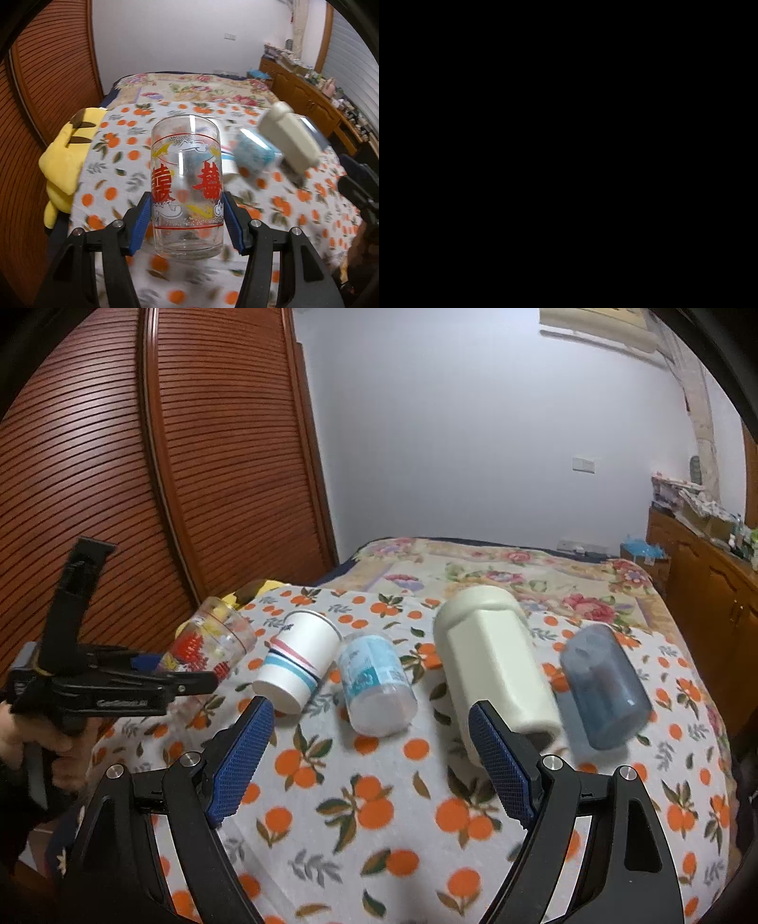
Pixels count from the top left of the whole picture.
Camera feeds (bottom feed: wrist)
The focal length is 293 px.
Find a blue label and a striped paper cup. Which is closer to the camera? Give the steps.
Blue label: at (375, 682), depth ≈ 21.0 cm
Striped paper cup: at (297, 658), depth ≈ 24.9 cm
Depths: 21.0 < 24.9
Answer: blue label
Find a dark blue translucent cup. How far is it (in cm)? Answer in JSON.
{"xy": [607, 687], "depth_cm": 16.6}
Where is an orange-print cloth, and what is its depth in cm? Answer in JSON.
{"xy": [379, 805], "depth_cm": 17.8}
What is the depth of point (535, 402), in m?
1.26
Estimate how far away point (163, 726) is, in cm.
24.9
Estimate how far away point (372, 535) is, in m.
2.31
